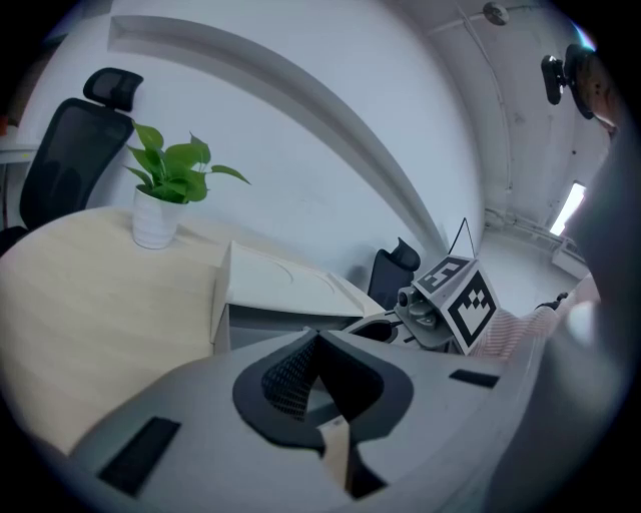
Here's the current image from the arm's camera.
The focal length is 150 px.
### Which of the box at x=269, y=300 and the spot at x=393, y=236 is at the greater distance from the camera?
spot at x=393, y=236

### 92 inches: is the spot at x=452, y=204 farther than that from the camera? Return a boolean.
False

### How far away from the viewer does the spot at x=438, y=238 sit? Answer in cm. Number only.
137.5

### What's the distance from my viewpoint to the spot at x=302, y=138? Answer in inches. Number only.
25.2

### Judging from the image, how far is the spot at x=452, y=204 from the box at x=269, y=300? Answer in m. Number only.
1.916

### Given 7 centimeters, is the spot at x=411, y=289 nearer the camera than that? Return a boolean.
False

